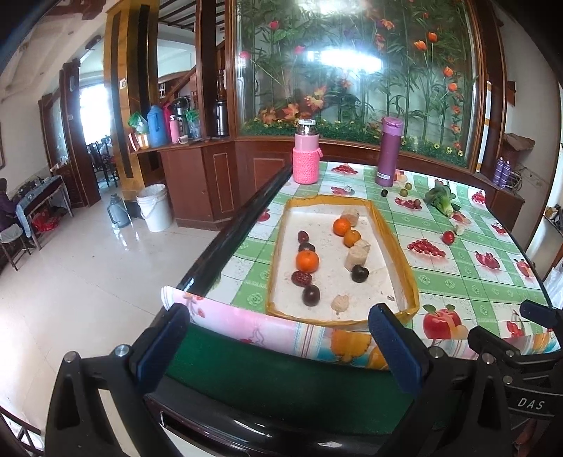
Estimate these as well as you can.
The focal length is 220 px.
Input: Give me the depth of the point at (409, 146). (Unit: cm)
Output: ~117.2 cm
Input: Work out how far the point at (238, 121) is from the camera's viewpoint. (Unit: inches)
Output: ~53.7 in
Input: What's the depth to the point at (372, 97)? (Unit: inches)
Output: ~42.9 in
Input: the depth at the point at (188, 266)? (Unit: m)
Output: ~1.427 m
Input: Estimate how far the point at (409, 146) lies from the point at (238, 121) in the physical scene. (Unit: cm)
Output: ~121.2 cm
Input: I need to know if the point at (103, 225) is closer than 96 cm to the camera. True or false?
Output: False
